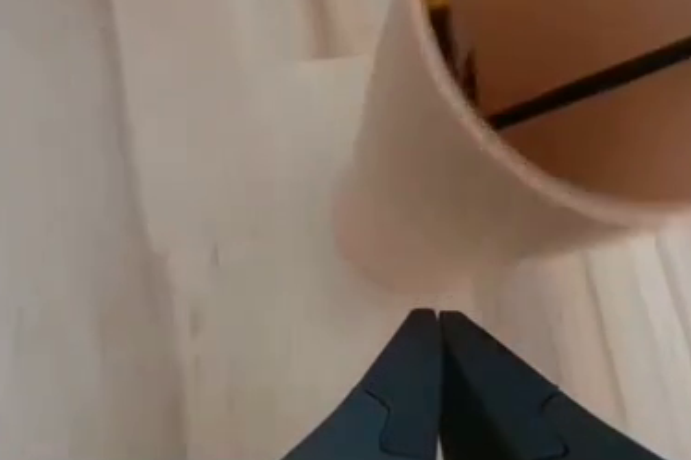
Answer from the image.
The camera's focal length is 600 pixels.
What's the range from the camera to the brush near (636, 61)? 12.6 centimeters
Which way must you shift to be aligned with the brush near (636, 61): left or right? right
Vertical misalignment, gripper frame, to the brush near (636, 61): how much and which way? up: 5.4 centimeters
